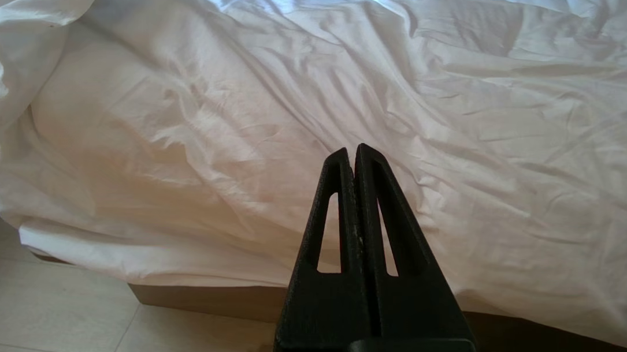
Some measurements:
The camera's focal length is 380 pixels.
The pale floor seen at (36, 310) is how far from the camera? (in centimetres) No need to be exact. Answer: 87 centimetres
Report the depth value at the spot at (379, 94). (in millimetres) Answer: 430 millimetres
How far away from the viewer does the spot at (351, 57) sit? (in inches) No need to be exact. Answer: 18 inches
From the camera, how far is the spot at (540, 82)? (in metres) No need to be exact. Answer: 0.43 metres
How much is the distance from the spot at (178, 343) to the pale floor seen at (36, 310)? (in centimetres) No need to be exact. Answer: 36 centimetres
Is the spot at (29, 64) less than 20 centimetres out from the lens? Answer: no
